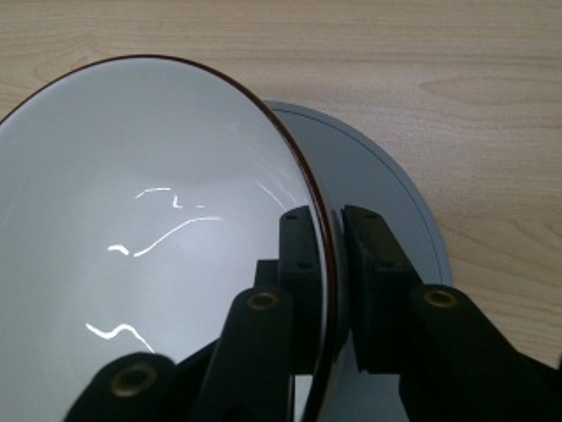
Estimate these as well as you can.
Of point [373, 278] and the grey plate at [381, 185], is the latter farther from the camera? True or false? True
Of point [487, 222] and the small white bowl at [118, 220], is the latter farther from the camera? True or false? True
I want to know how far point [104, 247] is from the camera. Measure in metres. Approximately 0.166 metres
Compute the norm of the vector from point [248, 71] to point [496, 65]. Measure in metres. Approximately 0.104 metres
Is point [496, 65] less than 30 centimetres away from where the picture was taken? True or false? True
